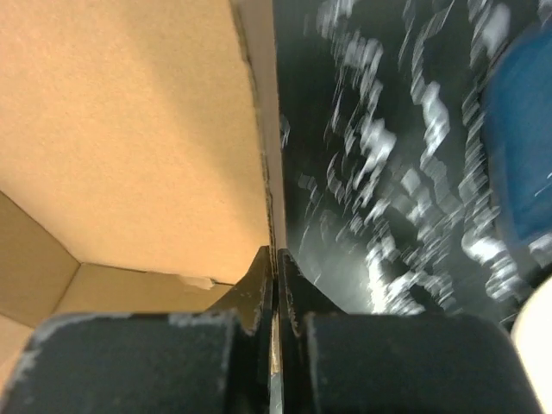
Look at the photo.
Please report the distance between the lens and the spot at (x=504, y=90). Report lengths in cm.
27.0cm.
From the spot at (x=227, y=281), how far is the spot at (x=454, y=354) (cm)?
24.3cm.
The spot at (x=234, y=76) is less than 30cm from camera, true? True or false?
True.
